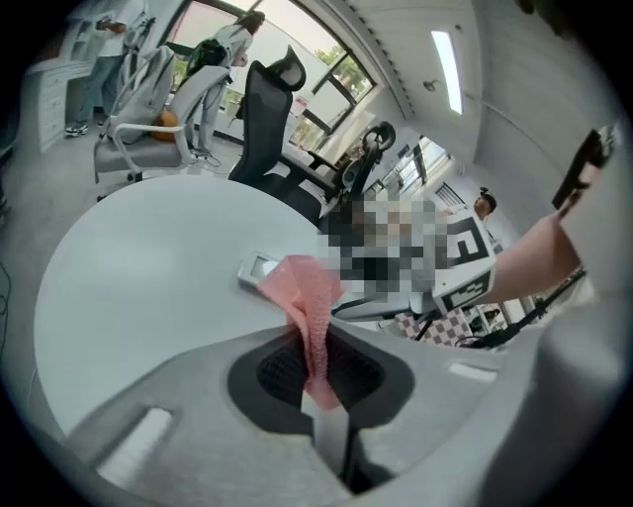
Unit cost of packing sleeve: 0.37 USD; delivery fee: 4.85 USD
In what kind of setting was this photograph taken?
It was taken indoors, in a room resembling an office with wheeled chairs and large windows.

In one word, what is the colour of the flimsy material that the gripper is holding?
Pink

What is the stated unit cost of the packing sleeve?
0.37 USD

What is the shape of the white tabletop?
Round

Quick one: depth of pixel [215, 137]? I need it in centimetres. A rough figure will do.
180 cm

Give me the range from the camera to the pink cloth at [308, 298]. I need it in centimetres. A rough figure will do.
10 cm

